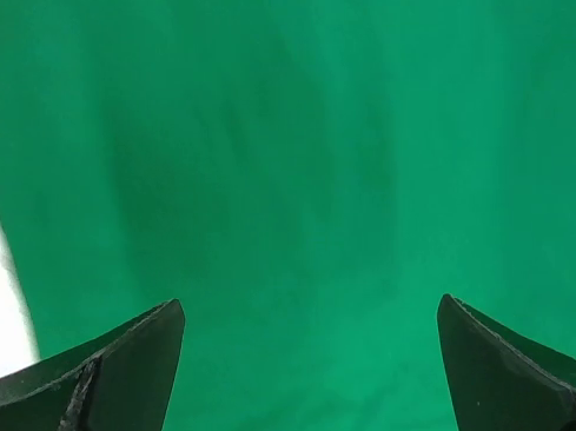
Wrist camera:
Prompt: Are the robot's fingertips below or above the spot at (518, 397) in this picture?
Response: above

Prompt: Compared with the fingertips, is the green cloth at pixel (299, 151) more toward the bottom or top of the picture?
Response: top

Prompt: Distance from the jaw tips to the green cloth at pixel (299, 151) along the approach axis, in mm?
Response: 131

